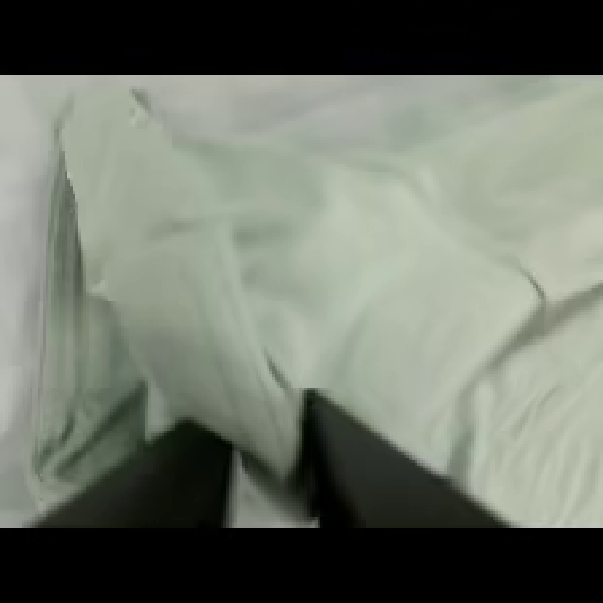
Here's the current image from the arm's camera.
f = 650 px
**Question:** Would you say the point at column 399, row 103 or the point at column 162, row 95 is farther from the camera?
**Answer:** the point at column 399, row 103

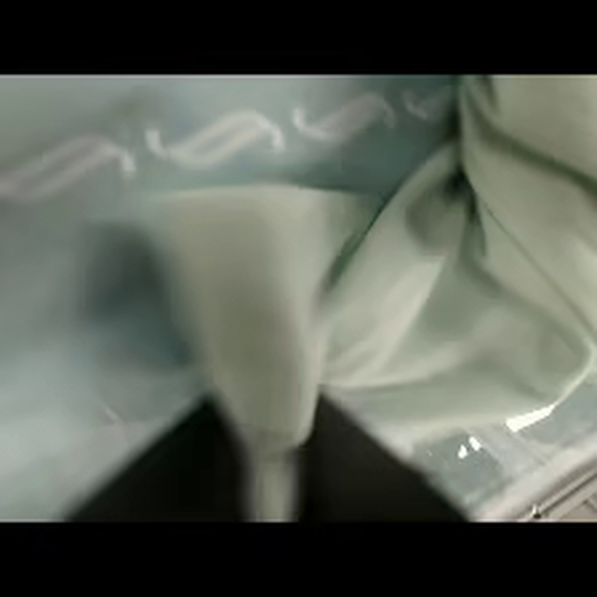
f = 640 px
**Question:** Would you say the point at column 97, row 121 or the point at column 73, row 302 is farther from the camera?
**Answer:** the point at column 73, row 302

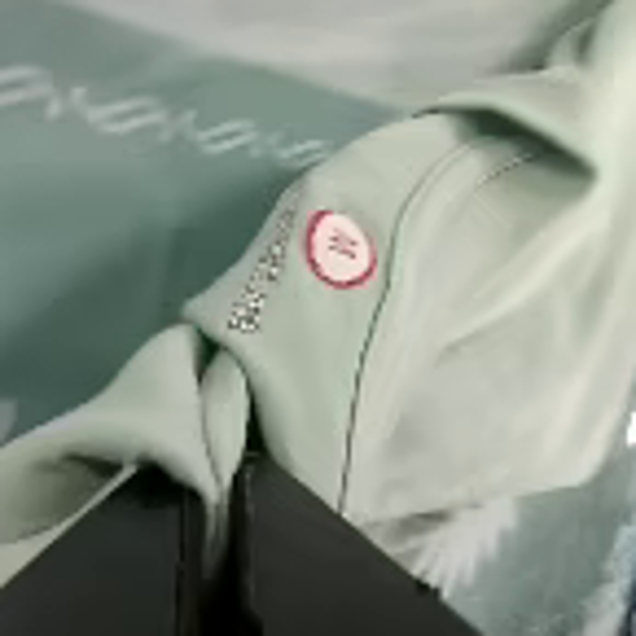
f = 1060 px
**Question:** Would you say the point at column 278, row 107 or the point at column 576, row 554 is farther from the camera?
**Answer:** the point at column 576, row 554

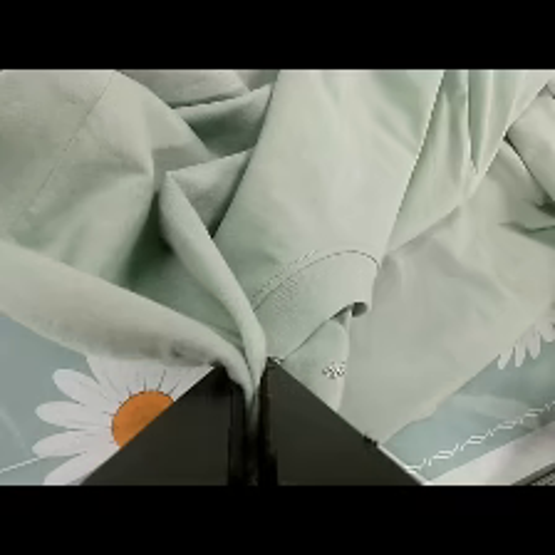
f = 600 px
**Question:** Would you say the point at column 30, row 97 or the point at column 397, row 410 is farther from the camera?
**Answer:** the point at column 397, row 410

